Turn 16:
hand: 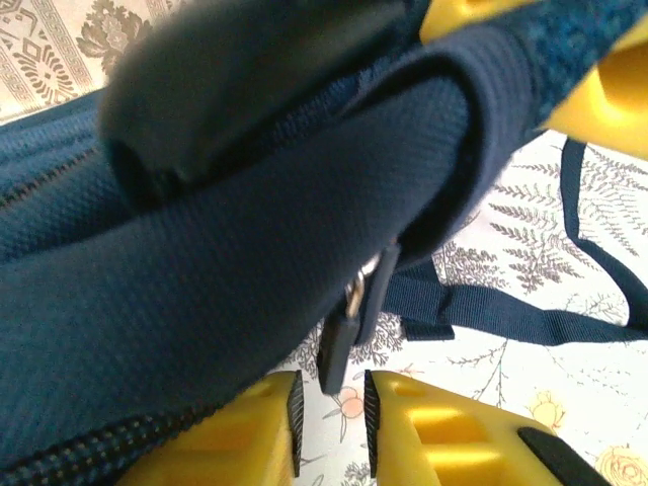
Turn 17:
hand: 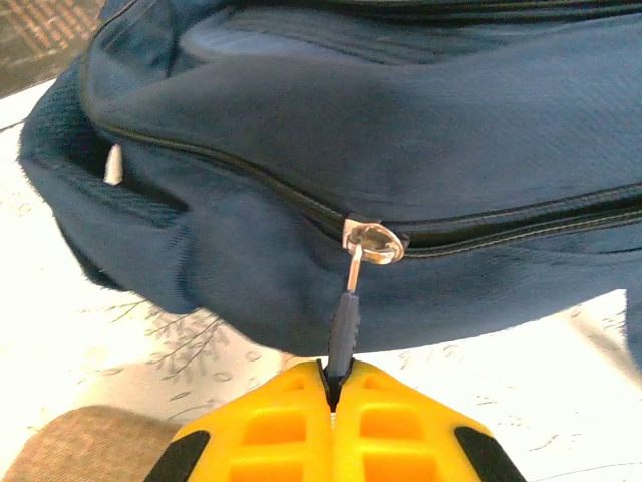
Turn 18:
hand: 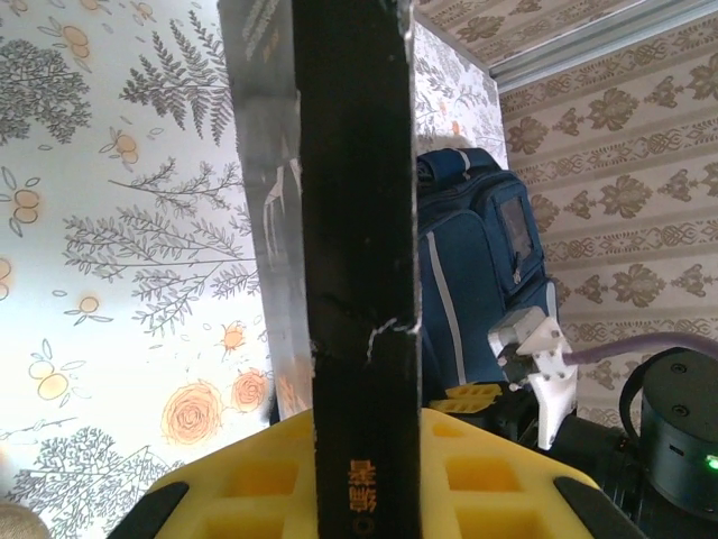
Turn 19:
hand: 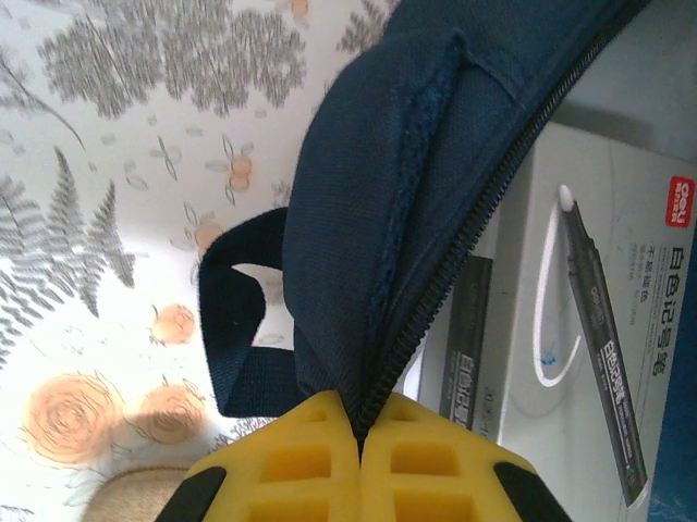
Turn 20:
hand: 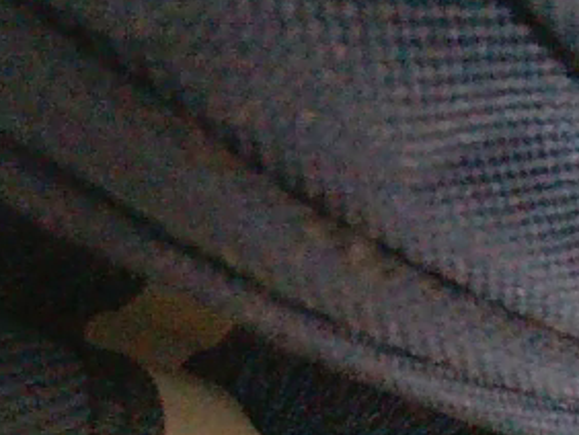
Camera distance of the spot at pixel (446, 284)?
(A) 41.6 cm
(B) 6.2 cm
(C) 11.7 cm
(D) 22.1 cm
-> (B) 6.2 cm
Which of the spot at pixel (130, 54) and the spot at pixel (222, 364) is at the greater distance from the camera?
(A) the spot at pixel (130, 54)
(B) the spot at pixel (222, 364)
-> (B) the spot at pixel (222, 364)
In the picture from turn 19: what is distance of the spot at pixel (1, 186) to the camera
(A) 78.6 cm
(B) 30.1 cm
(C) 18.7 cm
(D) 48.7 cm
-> (C) 18.7 cm
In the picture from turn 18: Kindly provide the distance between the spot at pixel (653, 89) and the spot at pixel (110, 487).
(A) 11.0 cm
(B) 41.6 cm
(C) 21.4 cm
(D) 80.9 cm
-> (D) 80.9 cm
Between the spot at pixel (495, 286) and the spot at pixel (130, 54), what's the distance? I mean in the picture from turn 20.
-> 3.3 cm
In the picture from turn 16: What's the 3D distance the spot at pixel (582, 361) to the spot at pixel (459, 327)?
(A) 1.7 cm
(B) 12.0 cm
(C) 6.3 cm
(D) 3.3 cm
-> (C) 6.3 cm
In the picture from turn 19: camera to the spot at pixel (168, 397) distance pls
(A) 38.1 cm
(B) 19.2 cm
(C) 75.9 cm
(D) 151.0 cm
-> (B) 19.2 cm
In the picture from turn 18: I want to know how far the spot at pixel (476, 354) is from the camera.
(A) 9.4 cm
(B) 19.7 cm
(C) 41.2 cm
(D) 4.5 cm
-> (C) 41.2 cm
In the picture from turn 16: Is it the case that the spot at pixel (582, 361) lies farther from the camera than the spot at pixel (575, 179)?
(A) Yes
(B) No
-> (B) No
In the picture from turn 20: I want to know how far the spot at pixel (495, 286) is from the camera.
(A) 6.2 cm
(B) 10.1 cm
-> (A) 6.2 cm
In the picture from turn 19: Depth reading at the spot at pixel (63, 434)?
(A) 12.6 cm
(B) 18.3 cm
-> (B) 18.3 cm
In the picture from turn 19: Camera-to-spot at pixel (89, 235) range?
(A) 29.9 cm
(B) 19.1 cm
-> (B) 19.1 cm
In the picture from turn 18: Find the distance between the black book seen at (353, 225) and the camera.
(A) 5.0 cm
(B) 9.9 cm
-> (A) 5.0 cm
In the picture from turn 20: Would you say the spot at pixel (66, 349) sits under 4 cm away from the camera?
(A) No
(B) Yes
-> (A) No
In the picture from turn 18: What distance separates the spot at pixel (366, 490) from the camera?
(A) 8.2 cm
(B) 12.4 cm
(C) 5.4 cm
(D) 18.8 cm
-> (C) 5.4 cm
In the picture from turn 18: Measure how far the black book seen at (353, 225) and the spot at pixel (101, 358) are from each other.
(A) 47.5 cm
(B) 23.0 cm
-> (B) 23.0 cm
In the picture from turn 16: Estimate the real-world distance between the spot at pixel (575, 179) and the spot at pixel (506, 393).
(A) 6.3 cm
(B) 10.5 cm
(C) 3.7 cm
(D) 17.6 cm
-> (D) 17.6 cm
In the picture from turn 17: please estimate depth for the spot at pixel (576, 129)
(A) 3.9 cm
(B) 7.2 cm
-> (B) 7.2 cm
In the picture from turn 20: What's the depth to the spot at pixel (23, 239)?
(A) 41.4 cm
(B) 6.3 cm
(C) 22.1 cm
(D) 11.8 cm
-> (B) 6.3 cm
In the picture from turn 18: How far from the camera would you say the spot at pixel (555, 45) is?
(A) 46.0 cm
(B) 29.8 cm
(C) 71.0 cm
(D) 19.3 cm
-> (C) 71.0 cm
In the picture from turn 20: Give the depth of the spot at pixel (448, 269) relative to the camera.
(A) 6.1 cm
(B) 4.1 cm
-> (A) 6.1 cm
